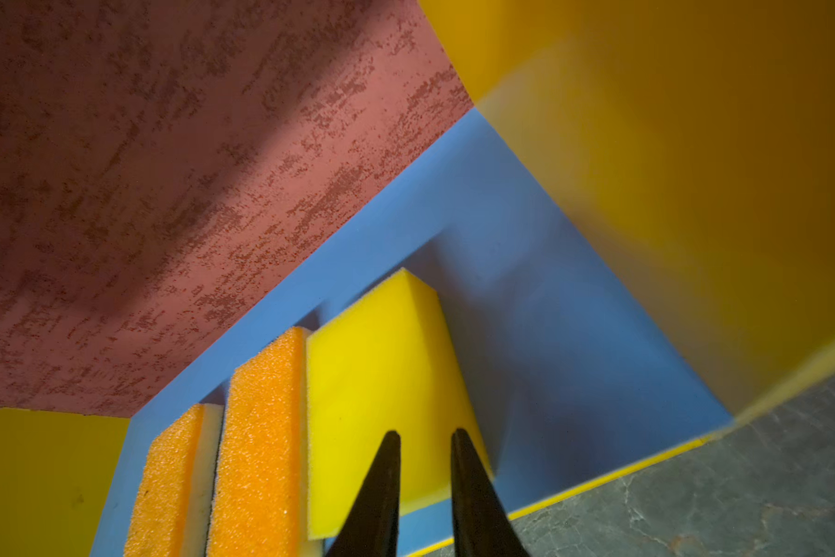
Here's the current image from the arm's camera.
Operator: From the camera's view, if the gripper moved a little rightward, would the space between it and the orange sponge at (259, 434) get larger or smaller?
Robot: larger
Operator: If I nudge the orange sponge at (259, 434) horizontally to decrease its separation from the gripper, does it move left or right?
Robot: right
